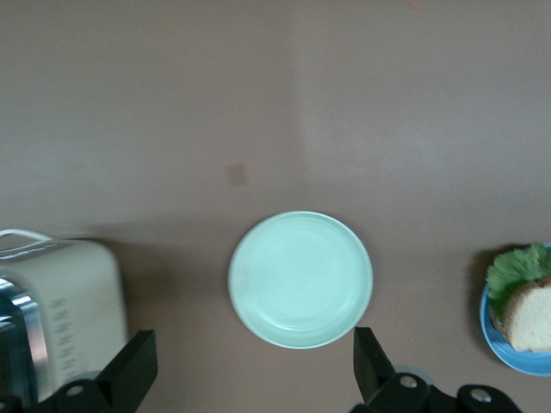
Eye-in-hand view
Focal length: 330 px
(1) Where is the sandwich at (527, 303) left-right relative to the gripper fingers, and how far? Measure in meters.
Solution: Right: 0.339m
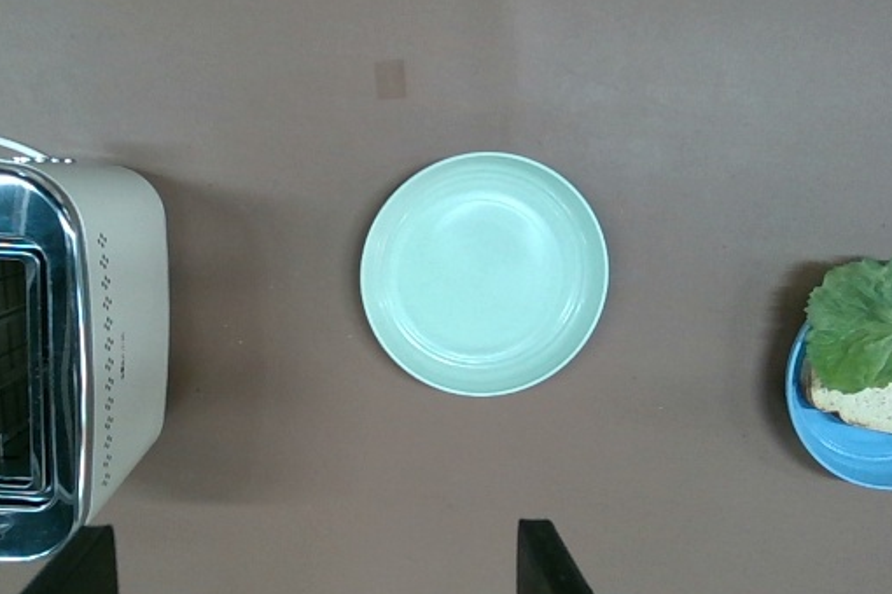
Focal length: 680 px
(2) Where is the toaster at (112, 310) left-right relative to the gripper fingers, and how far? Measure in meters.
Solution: Left: 0.150m
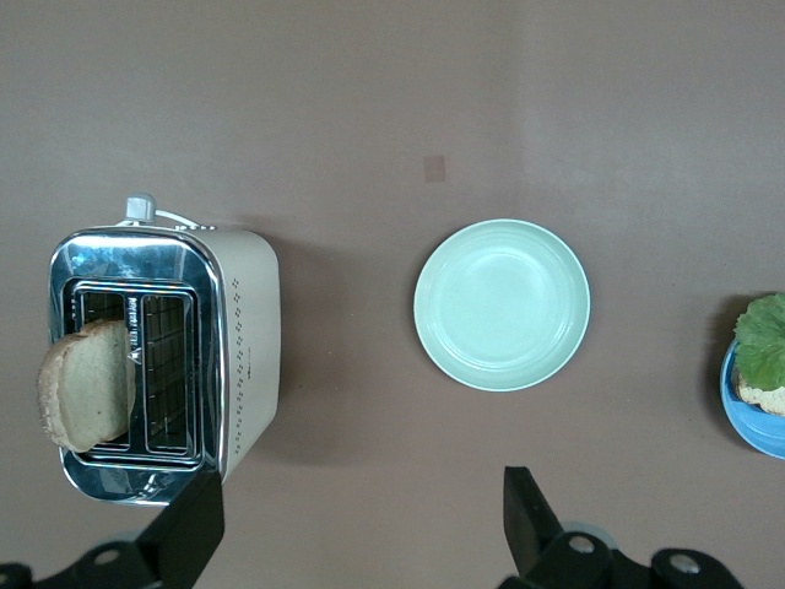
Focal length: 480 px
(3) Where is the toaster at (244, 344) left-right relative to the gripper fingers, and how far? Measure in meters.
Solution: Left: 0.131m
